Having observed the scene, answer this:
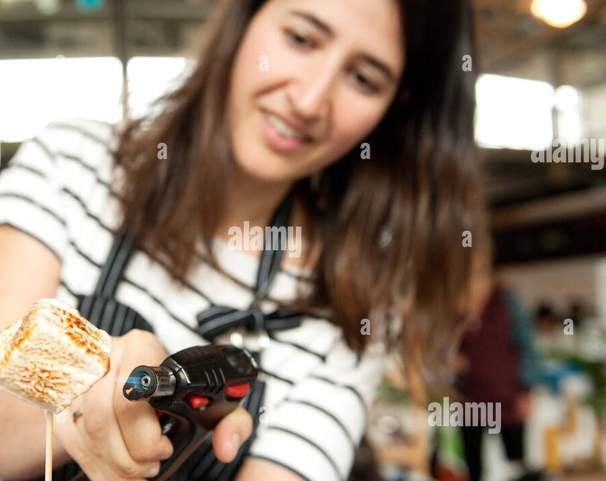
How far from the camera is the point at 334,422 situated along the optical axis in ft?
2.51

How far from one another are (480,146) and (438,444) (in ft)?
10.4

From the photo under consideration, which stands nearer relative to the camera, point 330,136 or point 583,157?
point 330,136

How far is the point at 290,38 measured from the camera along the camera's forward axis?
2.13ft

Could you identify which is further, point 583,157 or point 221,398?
point 583,157

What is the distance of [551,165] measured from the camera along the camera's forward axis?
23.2ft

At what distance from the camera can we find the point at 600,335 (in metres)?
2.87

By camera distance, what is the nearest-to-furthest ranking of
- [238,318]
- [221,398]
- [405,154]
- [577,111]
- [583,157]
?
1. [221,398]
2. [238,318]
3. [405,154]
4. [583,157]
5. [577,111]

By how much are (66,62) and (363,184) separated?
335 mm

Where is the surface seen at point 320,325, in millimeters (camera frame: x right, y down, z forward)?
(19, 93, 717)

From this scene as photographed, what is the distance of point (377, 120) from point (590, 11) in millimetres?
3580

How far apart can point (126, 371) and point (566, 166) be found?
7.32 metres

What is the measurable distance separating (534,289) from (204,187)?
7.99 m

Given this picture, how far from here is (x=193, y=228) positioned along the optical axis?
0.62 meters

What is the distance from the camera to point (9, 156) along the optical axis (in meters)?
0.57

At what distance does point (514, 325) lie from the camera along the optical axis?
10.6 feet

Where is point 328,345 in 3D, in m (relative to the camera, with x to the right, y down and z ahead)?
(0.03, 0.12, 0.75)

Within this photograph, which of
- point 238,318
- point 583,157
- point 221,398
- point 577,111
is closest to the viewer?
point 221,398

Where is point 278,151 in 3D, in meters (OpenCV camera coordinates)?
(-0.02, -0.09, 0.64)

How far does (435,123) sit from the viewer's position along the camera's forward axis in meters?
0.78

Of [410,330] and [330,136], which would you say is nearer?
[330,136]

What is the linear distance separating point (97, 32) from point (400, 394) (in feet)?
9.74

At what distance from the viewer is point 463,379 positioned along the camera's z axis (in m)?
3.11
